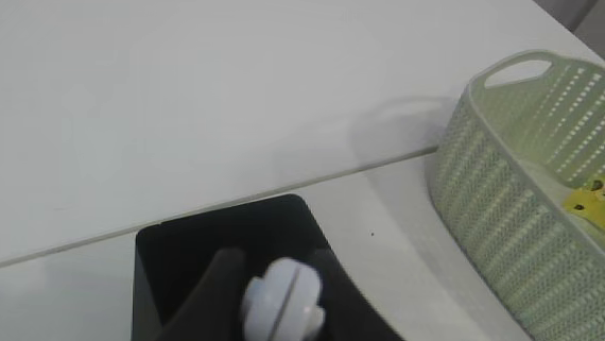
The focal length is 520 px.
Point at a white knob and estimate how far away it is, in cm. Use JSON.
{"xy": [282, 317], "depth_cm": 8.7}
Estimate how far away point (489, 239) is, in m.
0.32
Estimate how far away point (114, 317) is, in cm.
28.0
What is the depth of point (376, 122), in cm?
43.1
